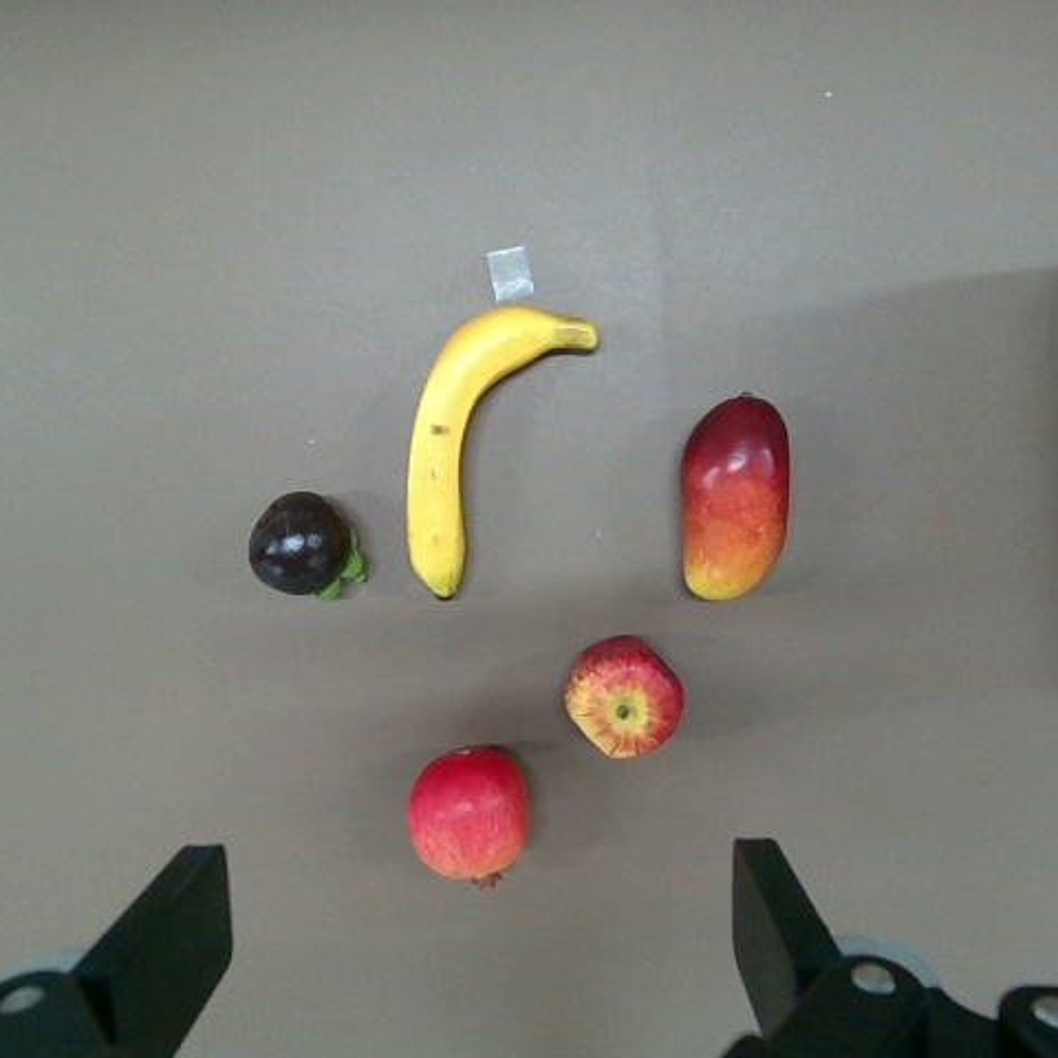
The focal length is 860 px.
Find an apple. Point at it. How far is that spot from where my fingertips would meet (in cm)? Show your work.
Where the fingertips would meet: pixel (486, 861), depth ≈ 16.4 cm
Apple: pixel (624, 697), depth ≈ 50.0 cm
Forward = object depth − fingertip depth = 50.0 − 16.4 = 33.6 cm
Right of the fingertips ≈ 6.0 cm
Down from the fingertips ≈ 3.1 cm
Total distance = √(forward² + right² + down²) = √(33.6² + 6.0² + 3.1²) = 34.3 cm
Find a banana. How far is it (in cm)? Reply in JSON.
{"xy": [452, 441], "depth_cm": 50.6}
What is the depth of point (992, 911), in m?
0.571
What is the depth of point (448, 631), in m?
0.558
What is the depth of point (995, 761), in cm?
55.6
